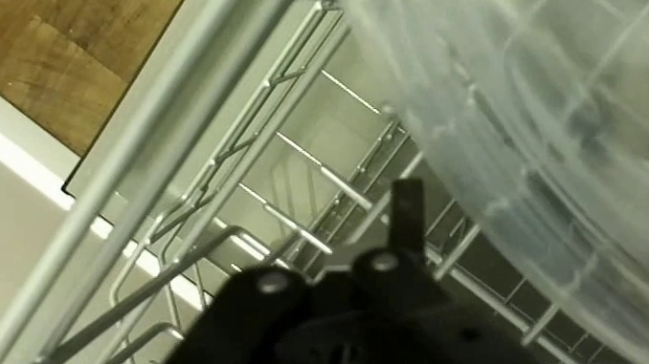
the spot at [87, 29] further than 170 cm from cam no
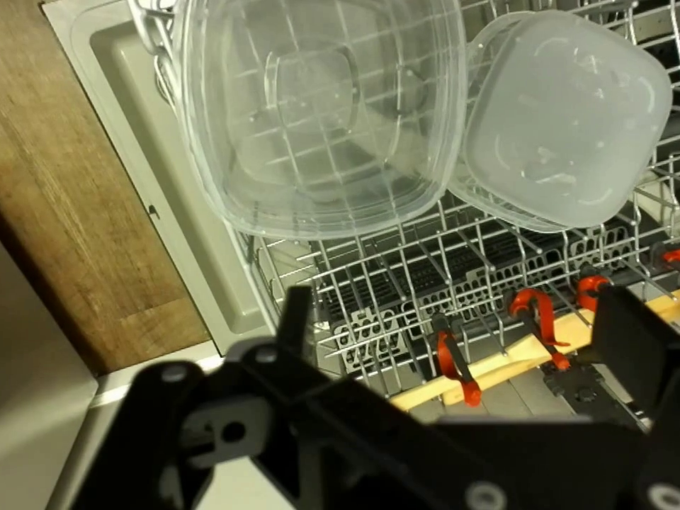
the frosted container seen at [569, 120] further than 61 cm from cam no
